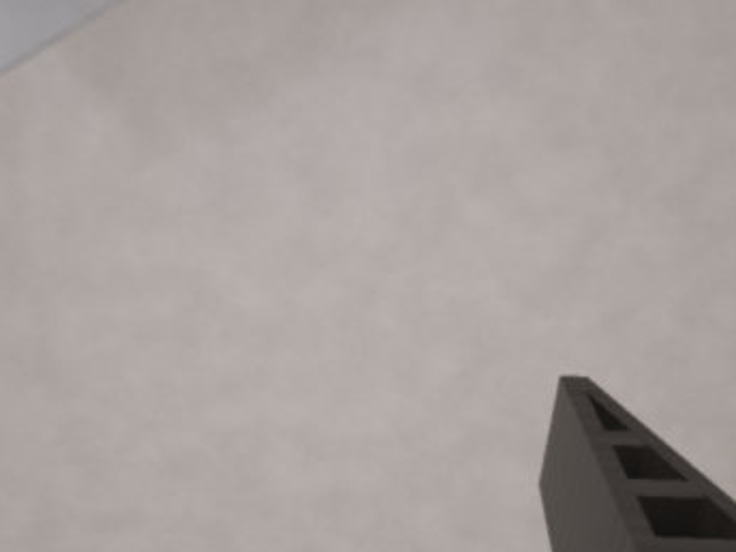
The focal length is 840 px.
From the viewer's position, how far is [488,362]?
1.267 metres

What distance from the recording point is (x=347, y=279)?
1192 millimetres

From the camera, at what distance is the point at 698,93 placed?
1.137m

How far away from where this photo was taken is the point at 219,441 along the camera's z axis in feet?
4.187

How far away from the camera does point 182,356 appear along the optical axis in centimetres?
121.3

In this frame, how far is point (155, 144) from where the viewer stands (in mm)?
1090

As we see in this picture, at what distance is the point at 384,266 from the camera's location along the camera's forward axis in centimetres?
118.9

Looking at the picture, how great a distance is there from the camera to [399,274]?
1.197 m
